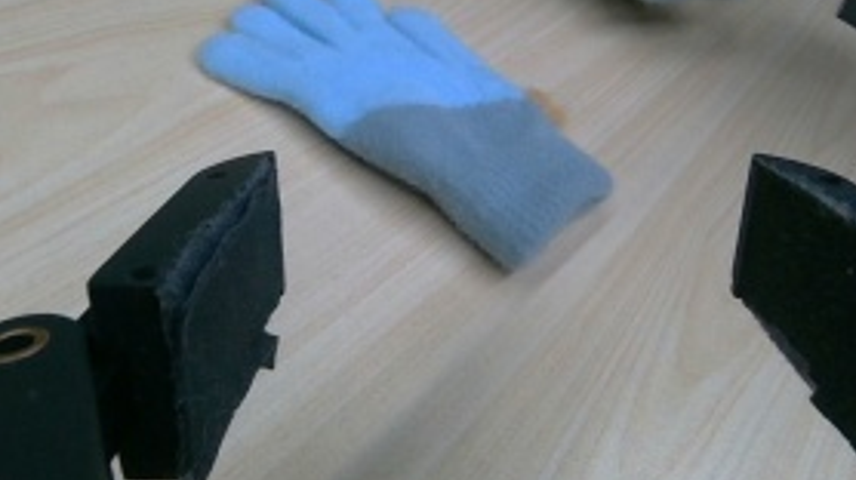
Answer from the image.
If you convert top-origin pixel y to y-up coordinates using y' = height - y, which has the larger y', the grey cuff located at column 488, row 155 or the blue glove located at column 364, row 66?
the blue glove
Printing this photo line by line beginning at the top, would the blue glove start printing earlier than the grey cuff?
yes
